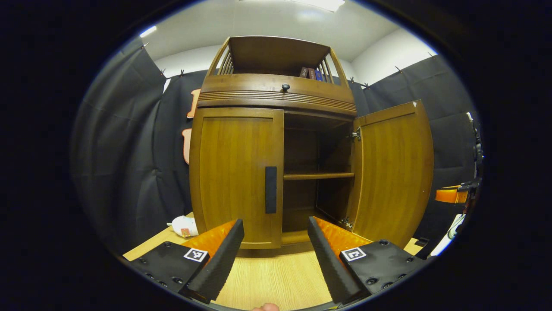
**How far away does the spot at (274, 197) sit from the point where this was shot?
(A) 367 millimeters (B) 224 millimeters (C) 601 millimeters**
(A)

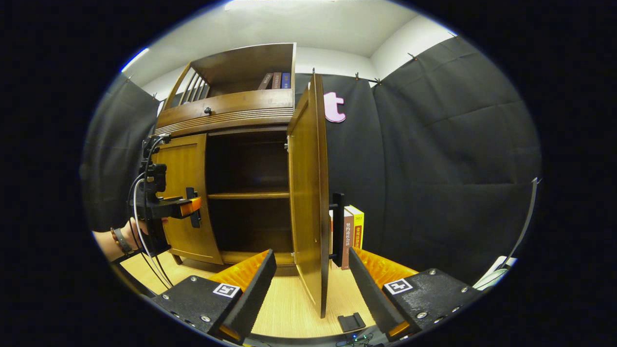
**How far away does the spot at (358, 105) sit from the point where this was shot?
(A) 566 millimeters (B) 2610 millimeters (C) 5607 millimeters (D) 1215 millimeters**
(D)

